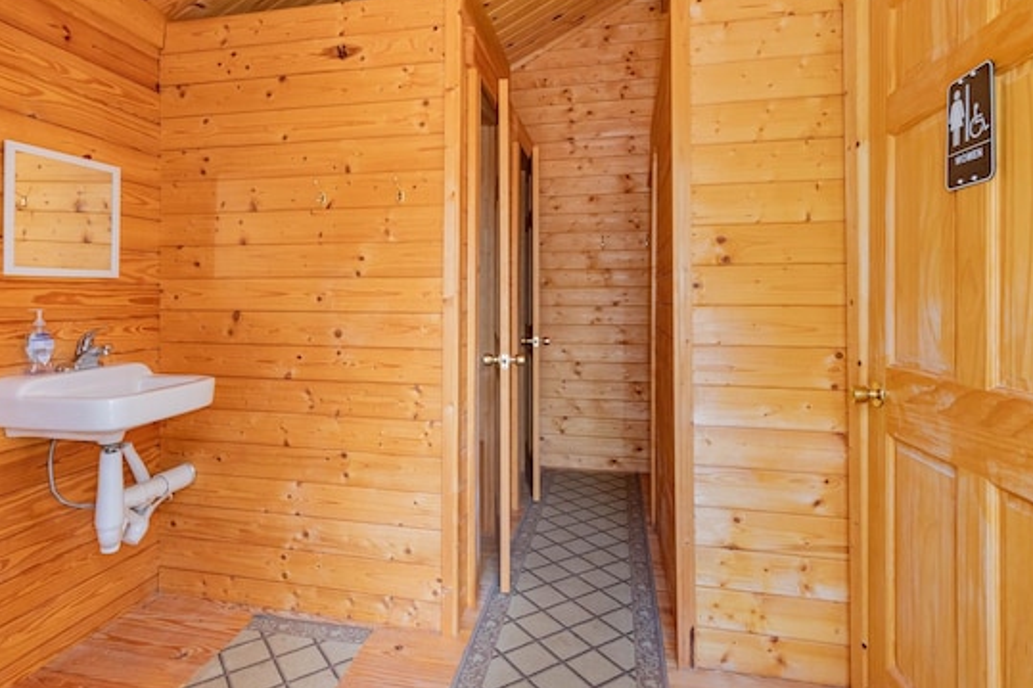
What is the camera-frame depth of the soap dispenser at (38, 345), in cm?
173.5
